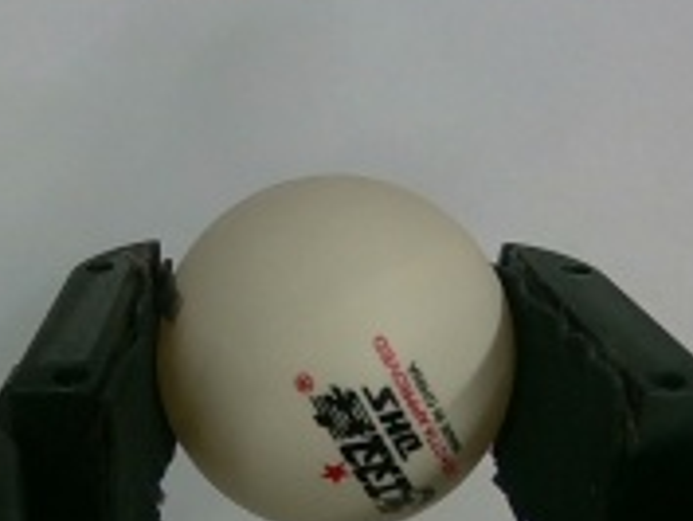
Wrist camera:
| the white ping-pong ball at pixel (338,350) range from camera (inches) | 3 |
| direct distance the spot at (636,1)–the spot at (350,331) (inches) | 8 |
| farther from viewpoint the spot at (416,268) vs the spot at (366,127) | spot at (366,127) |
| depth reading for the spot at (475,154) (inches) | 9 |
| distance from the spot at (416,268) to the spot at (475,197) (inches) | 6 |
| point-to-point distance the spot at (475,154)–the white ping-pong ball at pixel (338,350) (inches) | 6 |
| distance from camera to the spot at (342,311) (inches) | 3 |
